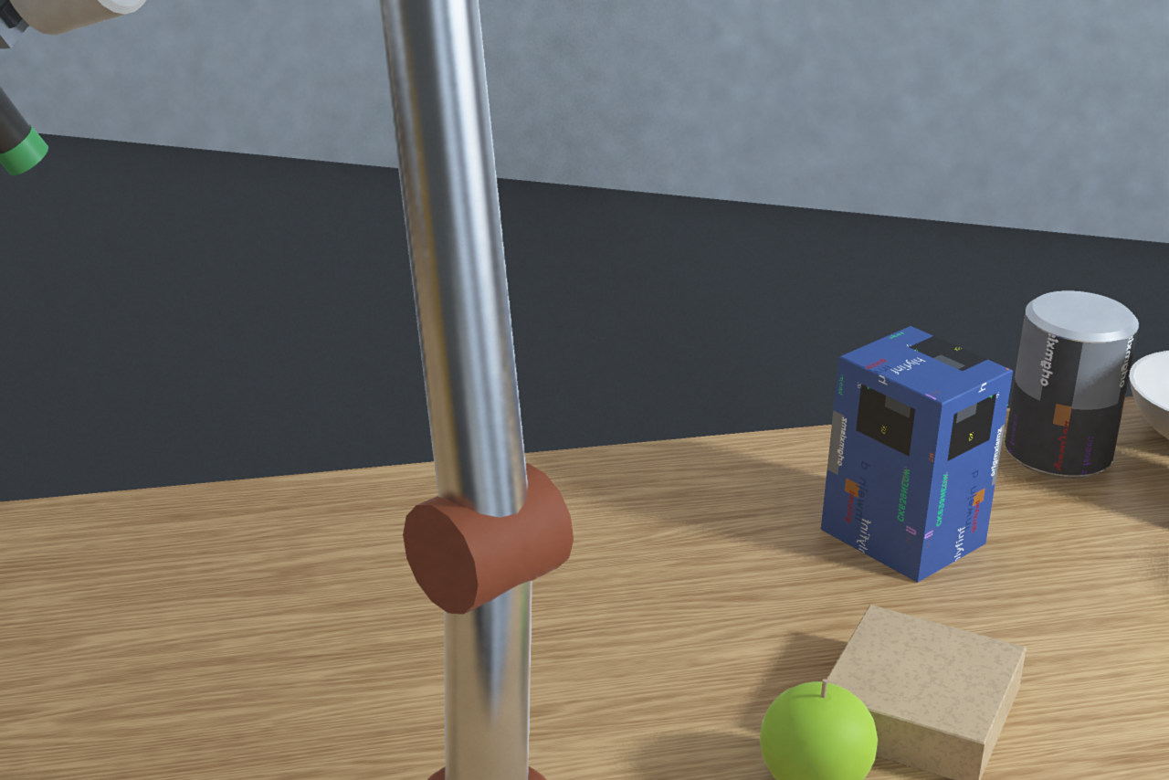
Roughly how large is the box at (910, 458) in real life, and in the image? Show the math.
Actual size ≈ 14.8 cm
Edges: (893, 569), (930, 334)
Apparent size = sqrt((930 - 893)^2 + (569 - 334)^2) = 238 px
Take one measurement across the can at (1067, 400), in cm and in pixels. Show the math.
Actual size ≈ 12.7 cm
Edges: (1055, 477), (1086, 292)
Apparent size = sqrt((1086 - 1055)^2 + (477 - 292)^2) = 188 px
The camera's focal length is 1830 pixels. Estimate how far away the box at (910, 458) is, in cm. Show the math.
Depth = focal length * actual size / apparent size = 1830 * 14.8 / 238 = 113.8 cm
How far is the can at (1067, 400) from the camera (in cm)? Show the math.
Depth = focal length * actual size / apparent size = 1830 * 12.7 / 188 = 123.6 cm
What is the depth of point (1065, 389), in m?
1.21
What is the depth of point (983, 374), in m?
1.10
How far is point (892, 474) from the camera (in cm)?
111.5
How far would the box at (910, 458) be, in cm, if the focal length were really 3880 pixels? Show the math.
Depth = focal length * actual size / apparent size = 3880 * 14.8 / 238 = 241.3 cm
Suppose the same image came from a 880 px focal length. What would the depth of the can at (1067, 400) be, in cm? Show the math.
Depth = focal length * actual size / apparent size = 880 * 12.7 / 188 = 59.4 cm
